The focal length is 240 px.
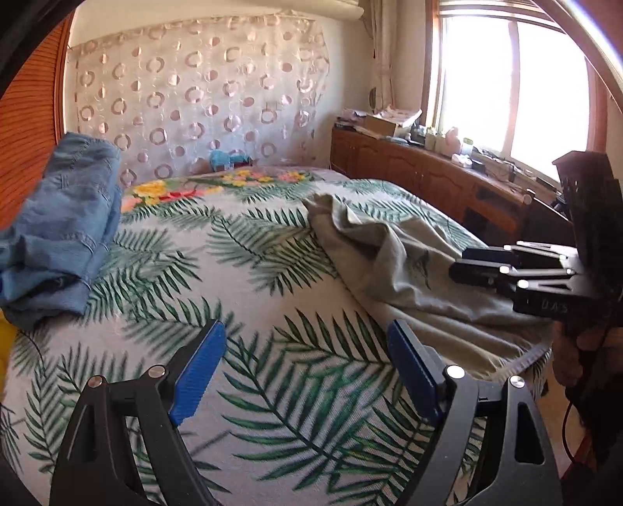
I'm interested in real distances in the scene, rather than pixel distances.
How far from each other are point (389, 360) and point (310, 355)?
0.06 meters

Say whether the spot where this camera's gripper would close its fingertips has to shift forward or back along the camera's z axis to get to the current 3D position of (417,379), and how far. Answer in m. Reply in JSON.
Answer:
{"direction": "back", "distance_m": 0.058}

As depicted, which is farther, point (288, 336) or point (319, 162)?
point (319, 162)

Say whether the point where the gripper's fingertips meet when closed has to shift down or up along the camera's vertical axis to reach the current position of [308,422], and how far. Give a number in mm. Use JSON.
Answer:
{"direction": "down", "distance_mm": 60}

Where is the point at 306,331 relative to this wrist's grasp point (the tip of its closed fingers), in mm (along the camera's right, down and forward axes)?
(1, 18, 46)

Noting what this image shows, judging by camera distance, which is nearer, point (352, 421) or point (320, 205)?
point (352, 421)

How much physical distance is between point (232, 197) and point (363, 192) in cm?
23.5

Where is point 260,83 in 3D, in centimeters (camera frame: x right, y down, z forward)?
(-37.3, -146.8, 156.3)

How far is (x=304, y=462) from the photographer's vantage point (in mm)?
98

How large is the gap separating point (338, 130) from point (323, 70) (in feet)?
2.04

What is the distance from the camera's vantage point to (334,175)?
1.40 meters

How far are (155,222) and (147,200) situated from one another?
854mm

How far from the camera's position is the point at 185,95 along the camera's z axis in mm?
1372

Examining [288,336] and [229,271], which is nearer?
[288,336]

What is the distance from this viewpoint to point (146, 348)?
14.3cm

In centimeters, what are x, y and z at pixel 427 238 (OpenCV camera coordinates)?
(16.2, -3.1, 29.0)

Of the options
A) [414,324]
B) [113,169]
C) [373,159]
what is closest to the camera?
[414,324]

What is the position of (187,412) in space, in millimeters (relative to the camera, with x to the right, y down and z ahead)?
(-39, 50, 61)

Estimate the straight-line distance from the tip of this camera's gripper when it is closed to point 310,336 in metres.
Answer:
0.05

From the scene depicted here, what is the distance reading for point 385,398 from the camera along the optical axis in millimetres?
133

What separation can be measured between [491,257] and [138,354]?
1.082 feet

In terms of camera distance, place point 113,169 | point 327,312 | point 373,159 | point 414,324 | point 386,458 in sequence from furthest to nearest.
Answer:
point 373,159 → point 113,169 → point 327,312 → point 414,324 → point 386,458

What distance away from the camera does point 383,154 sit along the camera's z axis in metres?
1.62

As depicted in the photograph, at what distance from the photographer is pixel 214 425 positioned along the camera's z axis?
0.11 metres

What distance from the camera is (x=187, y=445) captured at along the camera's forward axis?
95 millimetres

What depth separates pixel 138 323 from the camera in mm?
160

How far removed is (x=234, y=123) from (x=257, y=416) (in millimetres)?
2085
